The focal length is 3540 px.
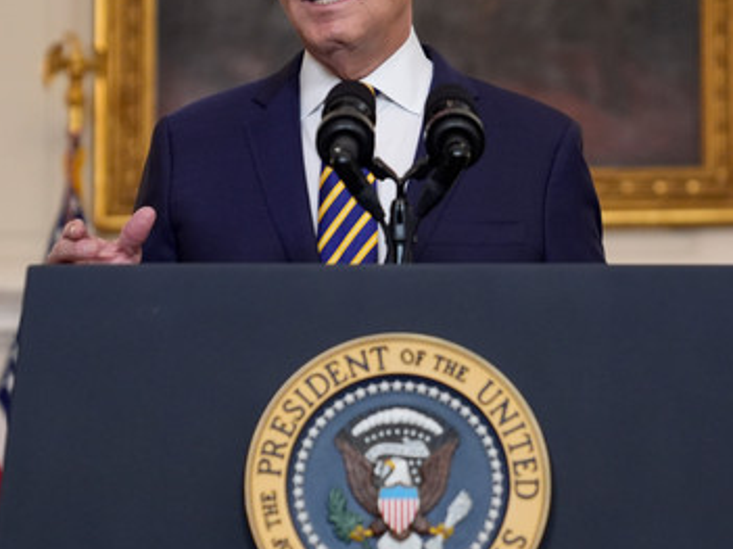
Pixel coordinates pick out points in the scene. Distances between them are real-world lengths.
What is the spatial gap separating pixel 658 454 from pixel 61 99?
7.97 metres

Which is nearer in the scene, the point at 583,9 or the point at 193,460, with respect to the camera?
the point at 193,460

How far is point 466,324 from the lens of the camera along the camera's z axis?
11.0 ft

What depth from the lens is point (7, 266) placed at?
36.4 ft

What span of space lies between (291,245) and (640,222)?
21.2ft

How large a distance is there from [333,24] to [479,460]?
160 centimetres

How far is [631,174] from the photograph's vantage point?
10984mm

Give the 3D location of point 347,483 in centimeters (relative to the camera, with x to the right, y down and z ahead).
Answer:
(-2, 19, 325)

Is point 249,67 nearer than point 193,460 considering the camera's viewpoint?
No

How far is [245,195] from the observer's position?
470cm

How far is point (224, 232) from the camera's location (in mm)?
4681

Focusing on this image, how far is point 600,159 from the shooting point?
1106 cm

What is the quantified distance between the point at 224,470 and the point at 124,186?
772 cm

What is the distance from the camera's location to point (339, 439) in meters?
3.26

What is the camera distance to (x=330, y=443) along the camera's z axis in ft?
10.7

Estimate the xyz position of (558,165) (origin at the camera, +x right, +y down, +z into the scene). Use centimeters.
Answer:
(26, -15, 482)

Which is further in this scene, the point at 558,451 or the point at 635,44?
the point at 635,44

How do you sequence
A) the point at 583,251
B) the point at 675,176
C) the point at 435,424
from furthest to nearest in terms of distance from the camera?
the point at 675,176
the point at 583,251
the point at 435,424

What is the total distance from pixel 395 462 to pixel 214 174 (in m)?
1.61

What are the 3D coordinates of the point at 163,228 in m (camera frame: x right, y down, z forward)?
(-0.27, -0.06, 4.78)

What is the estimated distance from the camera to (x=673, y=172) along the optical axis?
10983mm

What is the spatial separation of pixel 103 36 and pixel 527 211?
6507 mm

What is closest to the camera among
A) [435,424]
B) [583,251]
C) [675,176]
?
[435,424]
